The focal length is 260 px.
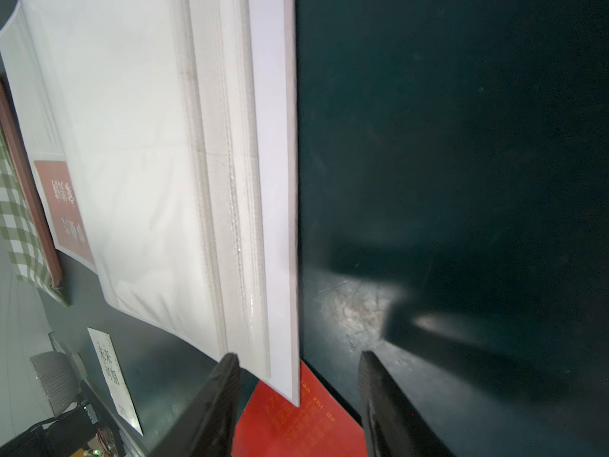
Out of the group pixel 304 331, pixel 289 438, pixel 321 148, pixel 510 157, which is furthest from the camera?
pixel 289 438

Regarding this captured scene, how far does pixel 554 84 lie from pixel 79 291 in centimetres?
50.1

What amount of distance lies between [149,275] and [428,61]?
7.39 inches

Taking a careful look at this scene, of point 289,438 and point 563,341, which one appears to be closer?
point 563,341

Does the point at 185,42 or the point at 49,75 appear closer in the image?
the point at 185,42

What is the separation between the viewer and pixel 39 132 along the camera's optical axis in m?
0.280

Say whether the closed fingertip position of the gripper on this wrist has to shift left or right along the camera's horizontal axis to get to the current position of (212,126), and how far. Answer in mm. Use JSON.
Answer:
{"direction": "left", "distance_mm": 38}

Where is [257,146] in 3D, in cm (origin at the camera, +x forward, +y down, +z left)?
(11.5, -3.5, 2.1)

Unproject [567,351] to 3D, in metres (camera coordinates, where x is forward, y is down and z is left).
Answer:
(0.080, 0.033, -0.076)

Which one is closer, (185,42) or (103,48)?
(185,42)

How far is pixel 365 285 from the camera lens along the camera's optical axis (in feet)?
0.354

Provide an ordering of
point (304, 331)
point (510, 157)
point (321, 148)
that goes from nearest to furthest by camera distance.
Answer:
point (510, 157) → point (321, 148) → point (304, 331)

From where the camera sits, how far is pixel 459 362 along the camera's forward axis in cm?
9.6

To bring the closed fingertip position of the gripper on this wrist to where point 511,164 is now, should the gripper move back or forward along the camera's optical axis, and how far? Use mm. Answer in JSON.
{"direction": "back", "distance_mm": 20}

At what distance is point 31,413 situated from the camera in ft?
2.103

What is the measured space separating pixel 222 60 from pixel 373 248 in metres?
0.099

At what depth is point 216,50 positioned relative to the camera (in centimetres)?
11.0

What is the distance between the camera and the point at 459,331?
93 mm

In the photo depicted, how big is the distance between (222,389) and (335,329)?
0.184ft

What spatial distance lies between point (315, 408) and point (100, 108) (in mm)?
207

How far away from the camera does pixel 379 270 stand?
0.103 meters

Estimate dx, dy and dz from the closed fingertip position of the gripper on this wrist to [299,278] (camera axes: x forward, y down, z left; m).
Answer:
(0.029, -0.027, -0.003)

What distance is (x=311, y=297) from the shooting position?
123 mm

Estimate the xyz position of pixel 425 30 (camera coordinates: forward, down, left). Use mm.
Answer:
(77, -54, -35)

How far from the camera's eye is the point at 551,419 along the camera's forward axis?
0.086m

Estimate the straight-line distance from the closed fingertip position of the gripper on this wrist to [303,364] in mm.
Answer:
43

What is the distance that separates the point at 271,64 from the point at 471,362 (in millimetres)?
128
